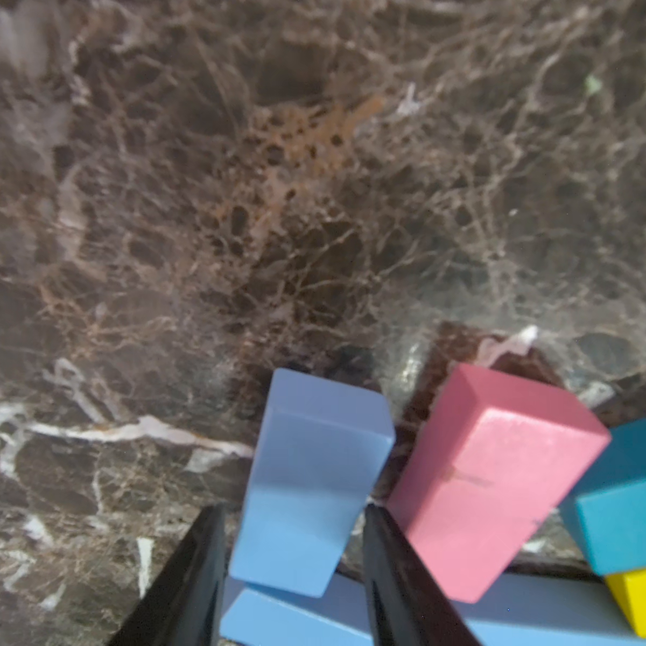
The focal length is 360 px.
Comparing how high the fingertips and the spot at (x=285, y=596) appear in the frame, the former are higher.
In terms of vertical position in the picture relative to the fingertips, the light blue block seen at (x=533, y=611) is further down.
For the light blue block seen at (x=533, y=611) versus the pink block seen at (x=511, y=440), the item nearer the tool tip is the pink block.
